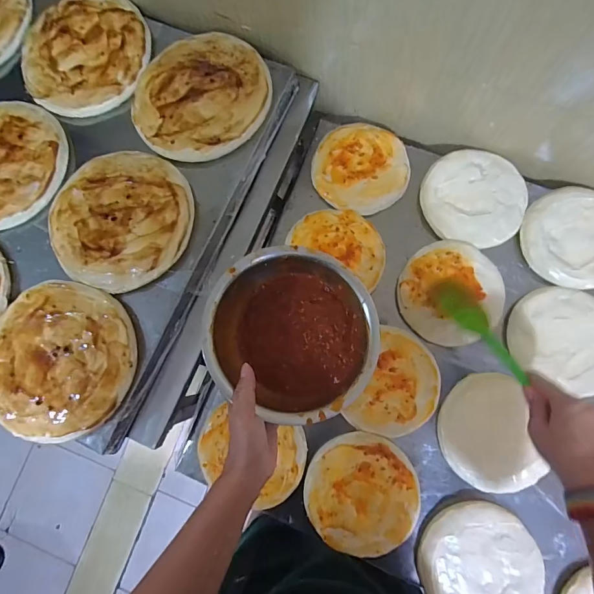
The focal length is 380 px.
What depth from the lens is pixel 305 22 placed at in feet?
1.68

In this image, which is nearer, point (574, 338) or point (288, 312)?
point (288, 312)

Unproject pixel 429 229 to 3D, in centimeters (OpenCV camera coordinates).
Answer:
(20.7, -10.5, 59.6)

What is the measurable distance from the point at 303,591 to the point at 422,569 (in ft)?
0.51

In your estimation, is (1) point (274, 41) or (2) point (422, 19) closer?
(2) point (422, 19)

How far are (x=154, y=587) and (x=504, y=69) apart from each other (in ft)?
2.12

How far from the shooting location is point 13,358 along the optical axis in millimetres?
505

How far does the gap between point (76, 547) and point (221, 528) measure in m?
1.23

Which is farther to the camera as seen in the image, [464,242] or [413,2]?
[464,242]

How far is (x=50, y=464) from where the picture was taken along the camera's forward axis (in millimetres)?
1273

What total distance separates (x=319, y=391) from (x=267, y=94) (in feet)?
1.36

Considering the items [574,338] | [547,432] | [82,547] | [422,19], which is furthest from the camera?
[82,547]

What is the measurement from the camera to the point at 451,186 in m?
0.59

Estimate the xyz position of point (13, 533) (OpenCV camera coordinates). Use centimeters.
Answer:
(-93.8, 78.2, 126.5)

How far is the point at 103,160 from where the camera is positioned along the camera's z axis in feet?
1.76

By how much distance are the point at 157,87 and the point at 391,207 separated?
1.295ft

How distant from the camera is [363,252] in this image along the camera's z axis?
569 millimetres

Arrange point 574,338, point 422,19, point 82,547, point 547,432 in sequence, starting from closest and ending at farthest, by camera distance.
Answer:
point 547,432 → point 422,19 → point 574,338 → point 82,547

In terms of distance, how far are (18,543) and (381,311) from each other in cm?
147.2

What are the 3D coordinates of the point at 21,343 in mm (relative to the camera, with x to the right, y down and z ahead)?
(-366, 61, 507)

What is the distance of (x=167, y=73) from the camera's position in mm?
568

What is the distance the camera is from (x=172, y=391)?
55.8cm

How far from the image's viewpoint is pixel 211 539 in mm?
343
